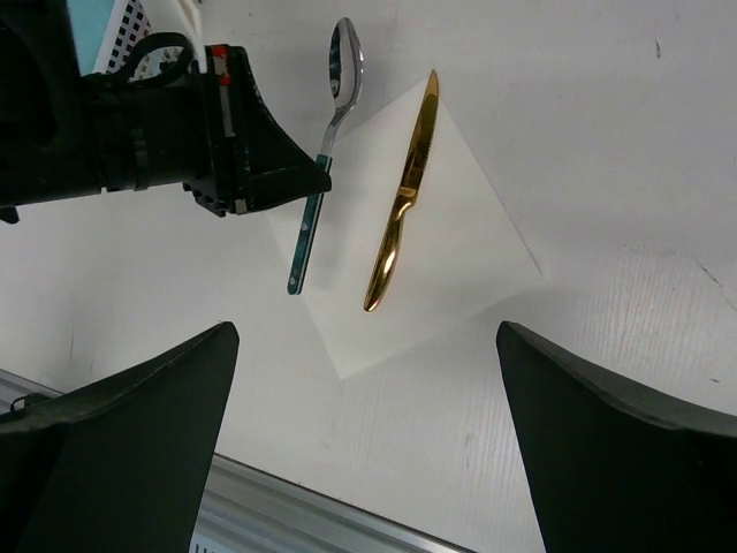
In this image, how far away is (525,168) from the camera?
35.9 cm

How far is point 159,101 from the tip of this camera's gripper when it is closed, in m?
0.191

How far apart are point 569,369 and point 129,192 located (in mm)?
560

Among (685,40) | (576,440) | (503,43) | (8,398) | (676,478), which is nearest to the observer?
(676,478)

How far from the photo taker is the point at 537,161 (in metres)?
0.356

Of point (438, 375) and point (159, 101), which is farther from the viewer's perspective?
point (438, 375)

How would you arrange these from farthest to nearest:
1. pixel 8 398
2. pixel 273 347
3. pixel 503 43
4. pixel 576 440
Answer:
pixel 8 398
pixel 273 347
pixel 503 43
pixel 576 440

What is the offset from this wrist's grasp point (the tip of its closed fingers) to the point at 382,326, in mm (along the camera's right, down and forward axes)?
(13, 22, 255)

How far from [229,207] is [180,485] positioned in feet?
0.659

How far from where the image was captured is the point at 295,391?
1.440ft

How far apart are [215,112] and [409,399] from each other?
0.893 ft

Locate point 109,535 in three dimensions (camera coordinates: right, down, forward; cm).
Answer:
(-4.7, 4.6, 8.1)

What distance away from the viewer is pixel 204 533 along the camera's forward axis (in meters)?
0.478

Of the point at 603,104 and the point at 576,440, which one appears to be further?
the point at 603,104

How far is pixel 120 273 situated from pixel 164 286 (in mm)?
73

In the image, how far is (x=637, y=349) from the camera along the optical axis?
1.075 feet

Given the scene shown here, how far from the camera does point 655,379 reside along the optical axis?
1.060 feet

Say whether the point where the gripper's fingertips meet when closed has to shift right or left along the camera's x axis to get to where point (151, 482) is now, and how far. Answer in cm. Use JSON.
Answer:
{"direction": "left", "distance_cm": 4.4}

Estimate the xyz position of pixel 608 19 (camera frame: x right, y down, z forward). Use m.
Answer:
(0.182, -0.201, 0.339)

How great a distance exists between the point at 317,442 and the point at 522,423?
1.098 feet

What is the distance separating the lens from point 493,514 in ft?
1.202

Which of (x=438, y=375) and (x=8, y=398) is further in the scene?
(x=8, y=398)

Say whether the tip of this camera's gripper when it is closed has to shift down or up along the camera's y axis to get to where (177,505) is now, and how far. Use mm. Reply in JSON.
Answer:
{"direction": "down", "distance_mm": 35}

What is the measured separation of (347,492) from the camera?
1.372 ft

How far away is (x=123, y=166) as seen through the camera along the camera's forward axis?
0.242 meters

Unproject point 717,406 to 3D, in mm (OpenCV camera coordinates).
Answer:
(242, 86, 309)

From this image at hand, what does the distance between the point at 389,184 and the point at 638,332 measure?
232 millimetres
